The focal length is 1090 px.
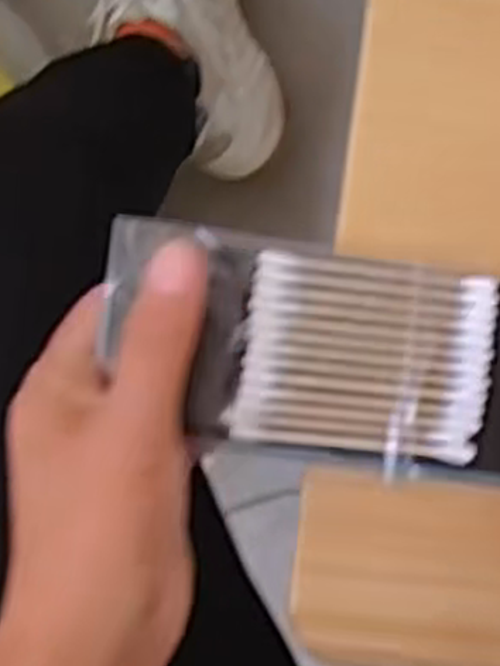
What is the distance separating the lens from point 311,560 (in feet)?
1.075

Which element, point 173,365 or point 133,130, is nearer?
point 173,365

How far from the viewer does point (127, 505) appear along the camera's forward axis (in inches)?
11.88

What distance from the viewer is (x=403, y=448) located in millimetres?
327

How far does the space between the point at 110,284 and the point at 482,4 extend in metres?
0.143

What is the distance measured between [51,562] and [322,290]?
0.355ft

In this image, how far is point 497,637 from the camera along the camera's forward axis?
1.029ft

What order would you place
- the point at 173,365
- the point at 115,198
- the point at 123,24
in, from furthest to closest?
the point at 123,24, the point at 115,198, the point at 173,365

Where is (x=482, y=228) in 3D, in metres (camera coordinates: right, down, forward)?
(0.070, -0.032, 0.332)

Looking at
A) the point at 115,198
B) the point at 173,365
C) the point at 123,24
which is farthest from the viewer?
the point at 123,24

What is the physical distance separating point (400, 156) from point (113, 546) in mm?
141

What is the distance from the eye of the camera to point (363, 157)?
1.082 ft

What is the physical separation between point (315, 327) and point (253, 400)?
0.028 metres

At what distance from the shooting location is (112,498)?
30.0 centimetres

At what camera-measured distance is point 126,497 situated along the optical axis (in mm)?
302

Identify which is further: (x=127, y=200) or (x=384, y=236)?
(x=127, y=200)

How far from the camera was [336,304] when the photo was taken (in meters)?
0.327

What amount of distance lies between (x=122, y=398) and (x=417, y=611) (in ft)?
0.338

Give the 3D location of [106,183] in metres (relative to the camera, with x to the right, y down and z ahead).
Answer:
(-0.084, -0.088, 0.636)

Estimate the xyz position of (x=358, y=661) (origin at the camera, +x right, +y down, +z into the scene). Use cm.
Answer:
(3.1, 9.3, 32.6)

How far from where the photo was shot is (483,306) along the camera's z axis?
32.7cm

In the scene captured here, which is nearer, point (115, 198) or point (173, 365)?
point (173, 365)

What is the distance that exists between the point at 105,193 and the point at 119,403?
0.346m
